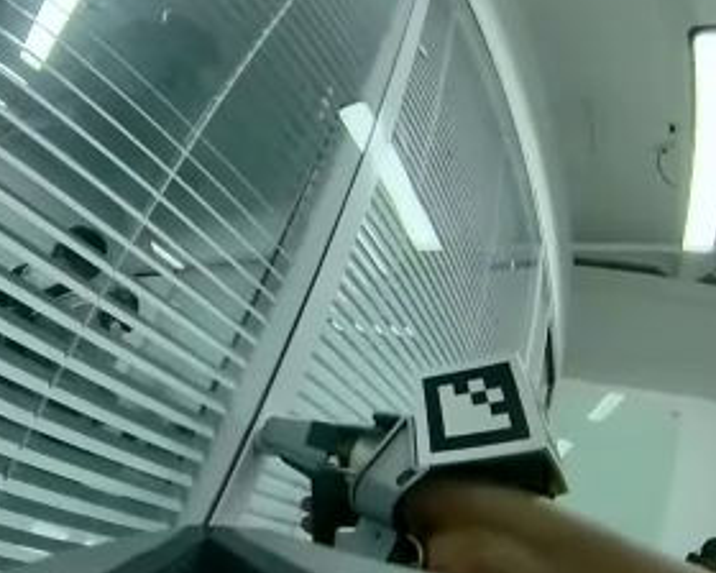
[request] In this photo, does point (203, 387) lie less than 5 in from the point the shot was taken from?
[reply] No
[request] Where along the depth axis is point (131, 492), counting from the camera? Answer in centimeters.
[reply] 22.3 cm
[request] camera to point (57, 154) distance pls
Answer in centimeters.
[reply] 18.7 cm
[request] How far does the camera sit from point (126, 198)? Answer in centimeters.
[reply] 23.5 cm
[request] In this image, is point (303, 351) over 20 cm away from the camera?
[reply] Yes
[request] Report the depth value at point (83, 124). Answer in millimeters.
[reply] 206 mm
